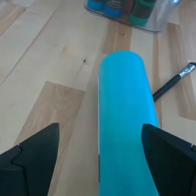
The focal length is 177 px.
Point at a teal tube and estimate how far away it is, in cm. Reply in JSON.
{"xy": [124, 115], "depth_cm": 13.3}
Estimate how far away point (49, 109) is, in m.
0.180
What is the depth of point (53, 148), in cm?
9.2
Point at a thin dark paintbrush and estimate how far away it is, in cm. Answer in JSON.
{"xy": [174, 81], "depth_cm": 22.4}
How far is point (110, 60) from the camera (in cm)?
17.5
